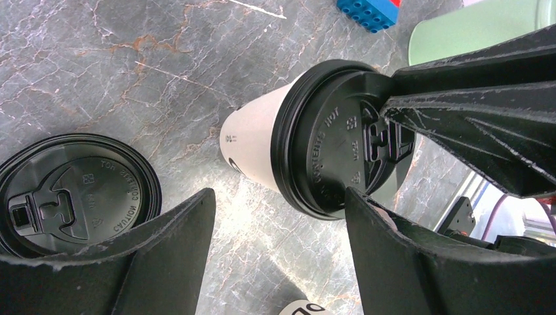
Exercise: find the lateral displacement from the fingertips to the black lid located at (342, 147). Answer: It's 3.2 cm to the right.
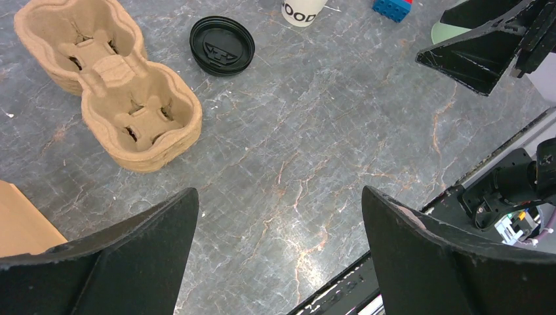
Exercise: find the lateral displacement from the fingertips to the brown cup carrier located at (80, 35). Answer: It's 24.0 cm to the left.
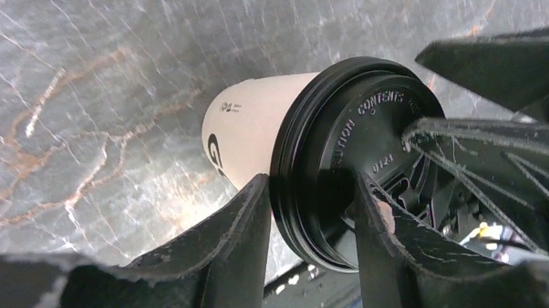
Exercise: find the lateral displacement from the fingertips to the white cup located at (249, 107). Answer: It's 2.9 cm to the left.
